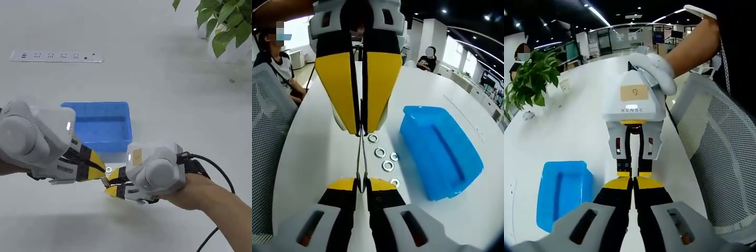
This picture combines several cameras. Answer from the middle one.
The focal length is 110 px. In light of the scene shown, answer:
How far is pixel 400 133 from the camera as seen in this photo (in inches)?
8.66

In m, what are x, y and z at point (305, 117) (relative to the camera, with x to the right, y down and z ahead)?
(-0.159, -0.020, 0.209)

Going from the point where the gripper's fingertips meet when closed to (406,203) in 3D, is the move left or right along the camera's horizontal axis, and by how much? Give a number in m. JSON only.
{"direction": "right", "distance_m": 0.056}

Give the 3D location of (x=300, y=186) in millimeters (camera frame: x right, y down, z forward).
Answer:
(-103, 85, 109)

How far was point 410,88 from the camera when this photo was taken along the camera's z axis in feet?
1.35

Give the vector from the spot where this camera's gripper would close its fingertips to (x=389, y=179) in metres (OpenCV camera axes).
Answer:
(0.030, 0.013, 0.025)

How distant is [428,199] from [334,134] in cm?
19.5

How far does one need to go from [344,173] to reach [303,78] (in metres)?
3.10

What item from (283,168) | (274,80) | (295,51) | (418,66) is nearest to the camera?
(283,168)

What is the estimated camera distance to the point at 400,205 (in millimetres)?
63

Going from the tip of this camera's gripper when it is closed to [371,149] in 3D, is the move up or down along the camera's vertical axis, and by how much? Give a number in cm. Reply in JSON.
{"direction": "up", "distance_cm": 2.6}

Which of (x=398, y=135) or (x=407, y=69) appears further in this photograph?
(x=407, y=69)

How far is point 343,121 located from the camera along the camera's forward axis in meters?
0.06

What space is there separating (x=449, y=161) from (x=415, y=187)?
10.0cm

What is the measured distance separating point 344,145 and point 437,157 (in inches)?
6.86

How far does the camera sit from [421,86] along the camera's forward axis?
46.4cm

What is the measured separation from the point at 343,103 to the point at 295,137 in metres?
0.17

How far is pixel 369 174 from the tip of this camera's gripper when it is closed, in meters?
0.03

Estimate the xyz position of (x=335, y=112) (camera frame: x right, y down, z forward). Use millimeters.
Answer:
(-23, -8, 58)

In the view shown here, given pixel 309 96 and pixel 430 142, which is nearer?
pixel 430 142

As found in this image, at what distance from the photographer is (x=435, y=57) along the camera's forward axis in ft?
5.82

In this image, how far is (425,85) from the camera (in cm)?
48.3

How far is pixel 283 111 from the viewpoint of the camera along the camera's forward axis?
0.608 feet

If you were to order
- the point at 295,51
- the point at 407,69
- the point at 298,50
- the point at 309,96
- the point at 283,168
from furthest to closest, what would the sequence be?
the point at 298,50 → the point at 295,51 → the point at 407,69 → the point at 309,96 → the point at 283,168

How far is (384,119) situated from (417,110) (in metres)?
0.16

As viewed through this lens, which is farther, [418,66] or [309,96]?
[418,66]

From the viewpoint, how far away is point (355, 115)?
0.06 m
